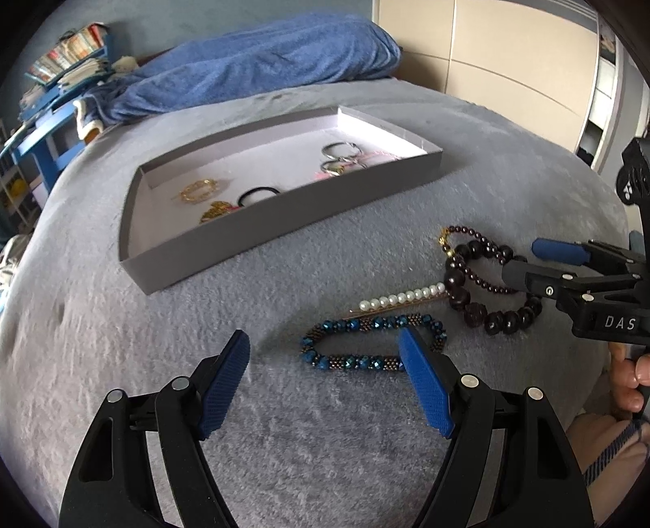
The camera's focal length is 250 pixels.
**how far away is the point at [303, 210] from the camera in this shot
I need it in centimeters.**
It's about 17.0 centimeters away.

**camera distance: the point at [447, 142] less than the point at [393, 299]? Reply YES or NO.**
NO

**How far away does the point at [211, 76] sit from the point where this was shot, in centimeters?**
That's 65.1 centimeters.

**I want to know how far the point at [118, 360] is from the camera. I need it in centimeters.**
It's roughly 11.0 centimeters from the lens.

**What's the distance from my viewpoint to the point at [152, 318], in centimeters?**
Around 13.3 centimeters.

